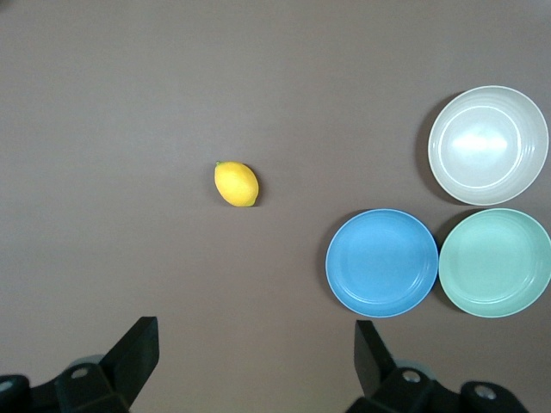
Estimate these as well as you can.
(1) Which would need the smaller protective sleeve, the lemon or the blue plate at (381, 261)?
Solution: The lemon
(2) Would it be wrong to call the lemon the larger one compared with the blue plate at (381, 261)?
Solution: Yes
